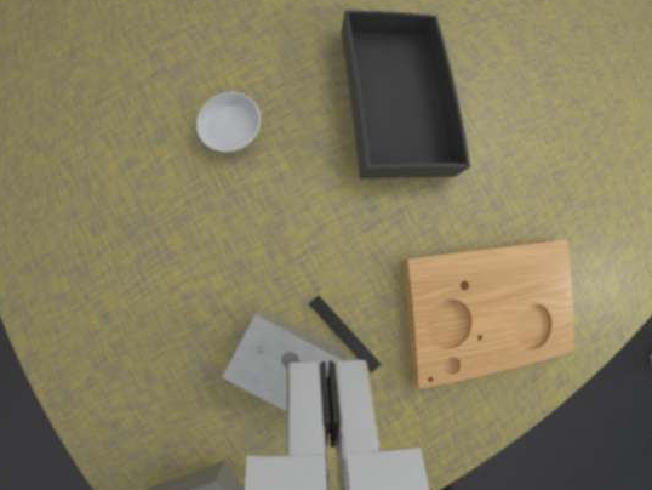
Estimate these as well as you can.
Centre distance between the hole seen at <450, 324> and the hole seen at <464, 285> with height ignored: 44 mm
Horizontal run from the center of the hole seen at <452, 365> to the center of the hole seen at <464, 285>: 88 mm
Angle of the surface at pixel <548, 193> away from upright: 90°
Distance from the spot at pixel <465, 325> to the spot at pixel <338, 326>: 144 mm
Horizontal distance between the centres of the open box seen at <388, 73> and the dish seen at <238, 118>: 197 mm
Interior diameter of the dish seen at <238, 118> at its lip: 68 mm
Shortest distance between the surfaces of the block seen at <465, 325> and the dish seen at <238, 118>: 205 mm
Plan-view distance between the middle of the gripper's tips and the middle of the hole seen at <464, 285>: 170 mm
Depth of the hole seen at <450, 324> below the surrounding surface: 9 mm
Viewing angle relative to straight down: 6°
